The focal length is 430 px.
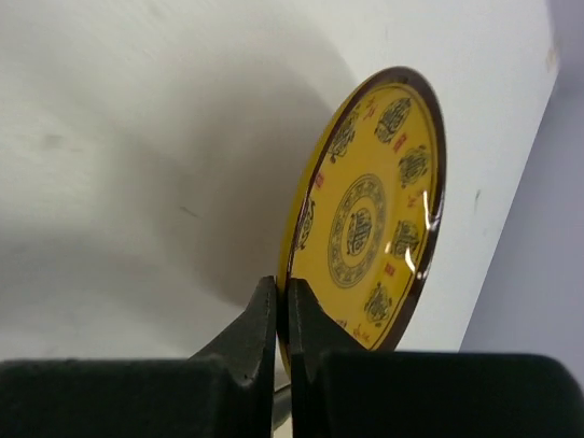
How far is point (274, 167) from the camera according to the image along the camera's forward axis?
0.212m

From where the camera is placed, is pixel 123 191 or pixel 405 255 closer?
pixel 123 191

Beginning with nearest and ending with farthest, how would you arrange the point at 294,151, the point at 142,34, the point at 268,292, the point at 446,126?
1. the point at 268,292
2. the point at 142,34
3. the point at 294,151
4. the point at 446,126

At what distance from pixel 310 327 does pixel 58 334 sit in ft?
0.346

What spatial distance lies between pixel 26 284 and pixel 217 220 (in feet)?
0.261

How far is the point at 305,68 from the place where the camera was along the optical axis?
214mm

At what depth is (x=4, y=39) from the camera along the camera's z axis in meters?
0.123

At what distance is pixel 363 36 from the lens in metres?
0.243

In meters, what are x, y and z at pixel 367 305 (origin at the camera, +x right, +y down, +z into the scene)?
(0.038, 0.044, 0.214)

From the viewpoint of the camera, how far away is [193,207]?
0.182 metres

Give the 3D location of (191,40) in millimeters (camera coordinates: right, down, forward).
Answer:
(-40, -71, 167)

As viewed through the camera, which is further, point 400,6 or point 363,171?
point 400,6

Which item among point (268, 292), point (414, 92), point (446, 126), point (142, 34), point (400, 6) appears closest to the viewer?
point (268, 292)

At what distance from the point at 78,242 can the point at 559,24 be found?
565mm

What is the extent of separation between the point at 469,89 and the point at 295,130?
208mm

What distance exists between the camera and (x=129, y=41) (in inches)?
5.89

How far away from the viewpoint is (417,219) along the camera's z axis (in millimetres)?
226

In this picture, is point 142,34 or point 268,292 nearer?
point 268,292

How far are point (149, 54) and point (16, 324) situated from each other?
4.16 inches

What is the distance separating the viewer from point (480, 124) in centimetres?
38.3

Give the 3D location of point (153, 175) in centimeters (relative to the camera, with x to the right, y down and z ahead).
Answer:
(-5.5, -1.7, 16.6)

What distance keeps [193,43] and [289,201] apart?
0.301 ft

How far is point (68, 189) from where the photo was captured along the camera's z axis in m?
0.144
